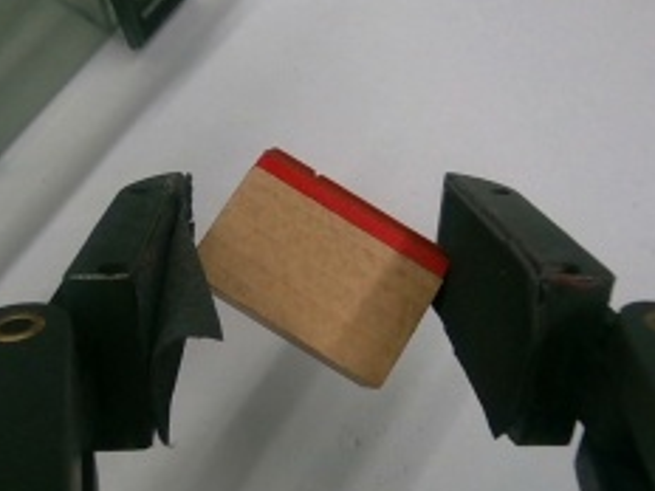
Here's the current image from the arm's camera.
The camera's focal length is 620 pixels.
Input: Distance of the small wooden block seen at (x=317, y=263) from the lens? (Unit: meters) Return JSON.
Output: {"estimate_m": 0.087}
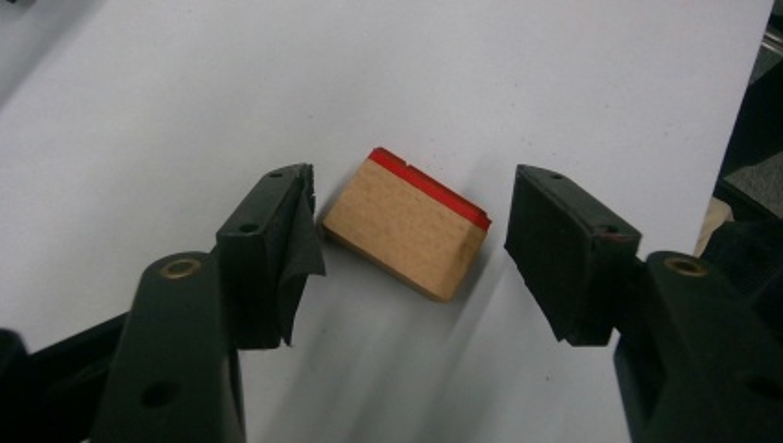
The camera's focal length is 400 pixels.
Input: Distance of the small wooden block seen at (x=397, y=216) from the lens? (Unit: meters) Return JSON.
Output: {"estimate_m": 0.096}
